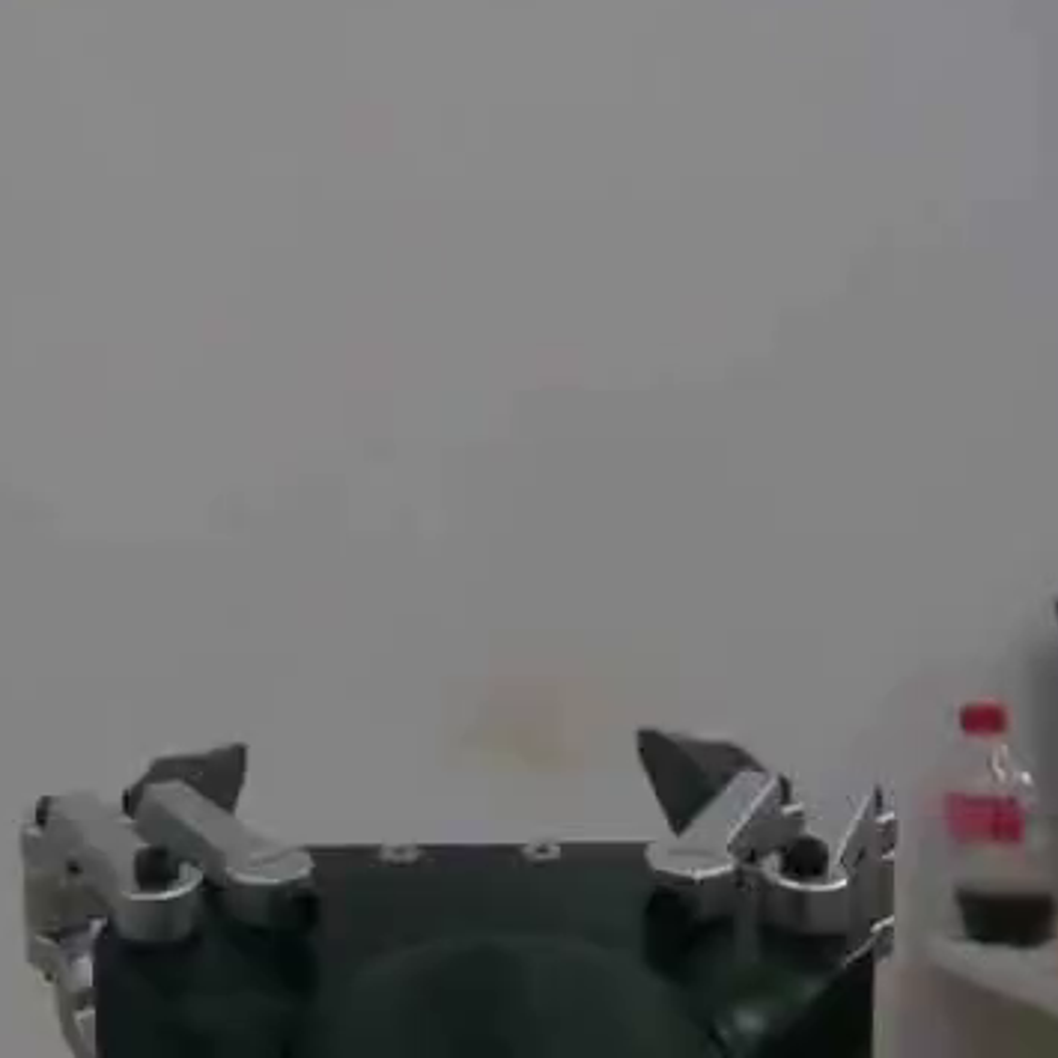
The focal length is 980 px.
Measured along its longest side, the bottle at x=999, y=841 is about 173 millimeters.
Along the camera's viewing axis, the bottle at x=999, y=841 is 708 millimeters out.
